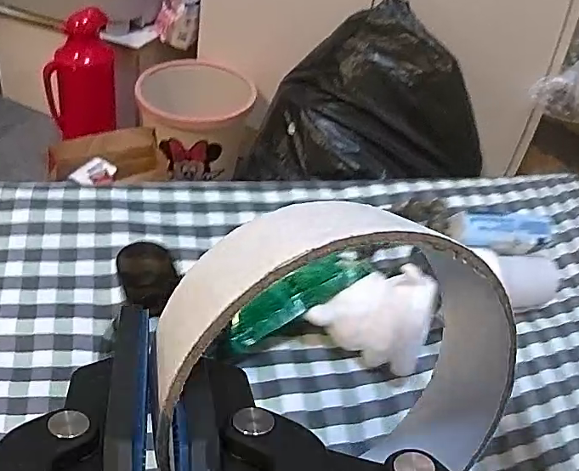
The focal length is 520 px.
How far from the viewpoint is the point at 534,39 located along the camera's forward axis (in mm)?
772

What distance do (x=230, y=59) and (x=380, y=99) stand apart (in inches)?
14.70

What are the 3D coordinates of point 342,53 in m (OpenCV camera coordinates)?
(0.095, -0.291, 0.821)

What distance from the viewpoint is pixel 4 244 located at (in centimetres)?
26.8

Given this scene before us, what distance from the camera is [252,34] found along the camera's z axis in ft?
3.20

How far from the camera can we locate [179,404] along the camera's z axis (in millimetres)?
85

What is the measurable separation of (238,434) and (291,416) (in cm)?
16.7

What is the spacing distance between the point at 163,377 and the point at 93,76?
935 millimetres

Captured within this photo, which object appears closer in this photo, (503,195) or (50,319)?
(50,319)

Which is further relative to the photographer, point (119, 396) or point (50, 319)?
point (50, 319)

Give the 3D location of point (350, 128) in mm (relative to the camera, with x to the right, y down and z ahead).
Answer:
(102, -168, 833)

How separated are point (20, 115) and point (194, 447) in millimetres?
1350

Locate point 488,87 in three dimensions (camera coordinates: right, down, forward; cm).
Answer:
(36.3, -24.5, 85.8)

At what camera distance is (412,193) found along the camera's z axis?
0.38 metres

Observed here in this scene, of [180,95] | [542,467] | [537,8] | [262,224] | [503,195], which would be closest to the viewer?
[262,224]

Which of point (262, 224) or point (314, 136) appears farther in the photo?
point (314, 136)

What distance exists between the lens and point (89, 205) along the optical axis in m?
0.30

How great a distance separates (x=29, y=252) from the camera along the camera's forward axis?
26.9 cm

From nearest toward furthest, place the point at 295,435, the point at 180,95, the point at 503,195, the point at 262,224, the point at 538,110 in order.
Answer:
the point at 295,435 < the point at 262,224 < the point at 503,195 < the point at 538,110 < the point at 180,95

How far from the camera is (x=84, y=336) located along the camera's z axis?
247mm

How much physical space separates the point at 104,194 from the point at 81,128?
74.2 cm

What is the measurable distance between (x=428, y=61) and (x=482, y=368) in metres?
0.73

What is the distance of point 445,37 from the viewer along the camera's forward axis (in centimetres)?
83.7
